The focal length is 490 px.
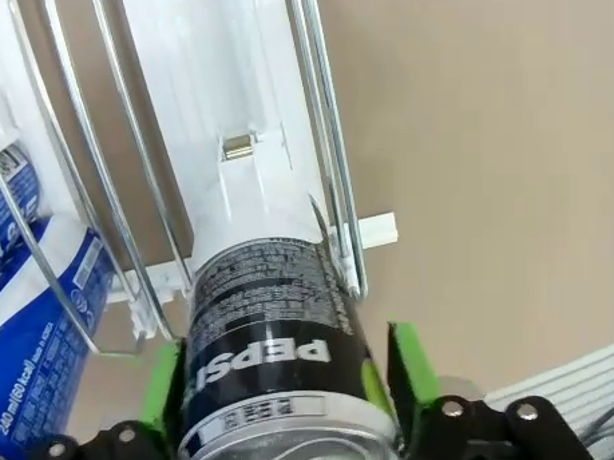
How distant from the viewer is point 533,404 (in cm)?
9.8

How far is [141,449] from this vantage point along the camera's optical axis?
9.2cm

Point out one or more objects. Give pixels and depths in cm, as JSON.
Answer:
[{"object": "black Pepsi can", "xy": [276, 369], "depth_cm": 10.7}]

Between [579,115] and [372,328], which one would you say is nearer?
[579,115]

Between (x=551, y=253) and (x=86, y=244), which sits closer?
(x=86, y=244)

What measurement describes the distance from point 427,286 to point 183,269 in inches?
5.28

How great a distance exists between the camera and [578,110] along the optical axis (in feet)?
0.76

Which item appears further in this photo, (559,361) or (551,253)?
(559,361)

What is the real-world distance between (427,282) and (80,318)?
18.3 centimetres

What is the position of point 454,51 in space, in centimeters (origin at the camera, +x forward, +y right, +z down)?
(20.9, 7.0, -8.2)

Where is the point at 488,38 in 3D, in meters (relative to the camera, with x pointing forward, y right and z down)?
(0.208, 0.088, -0.089)

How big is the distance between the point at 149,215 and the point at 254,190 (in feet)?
0.25

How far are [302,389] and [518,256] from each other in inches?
8.26

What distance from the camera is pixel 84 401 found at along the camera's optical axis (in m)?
0.28

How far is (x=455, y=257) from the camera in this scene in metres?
0.26

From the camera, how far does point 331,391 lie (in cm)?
10.4

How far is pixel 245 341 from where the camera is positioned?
0.380 feet

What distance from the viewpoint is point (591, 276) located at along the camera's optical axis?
0.29 m
